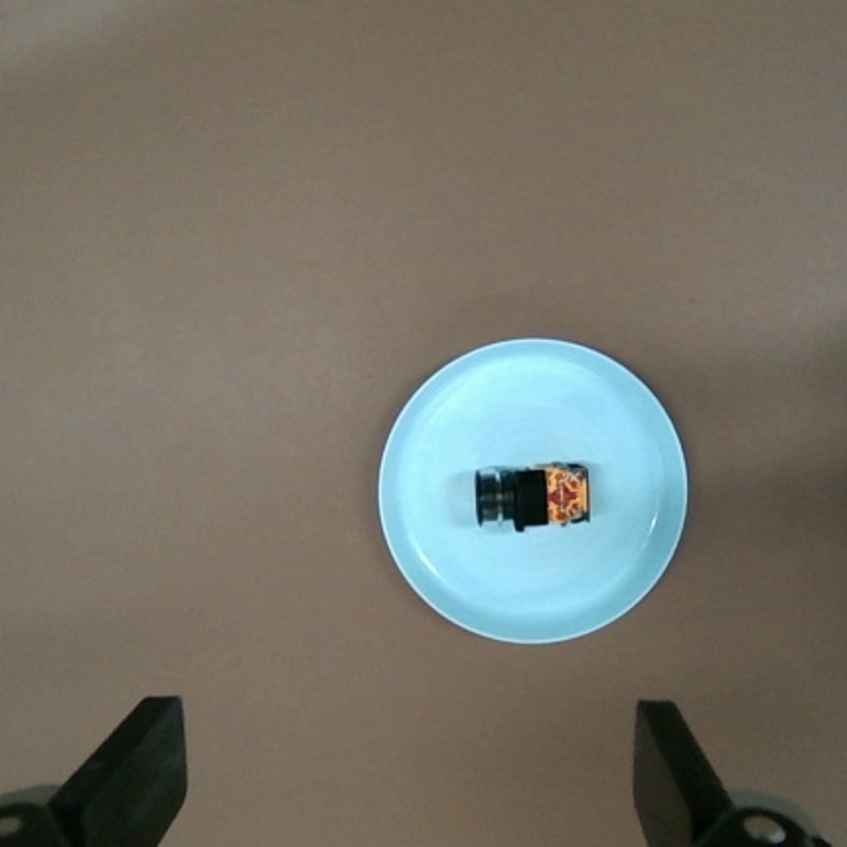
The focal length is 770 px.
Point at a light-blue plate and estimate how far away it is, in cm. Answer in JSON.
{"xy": [520, 403], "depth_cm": 46.8}
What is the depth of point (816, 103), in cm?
45.0
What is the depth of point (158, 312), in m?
0.475
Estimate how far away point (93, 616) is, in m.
0.496
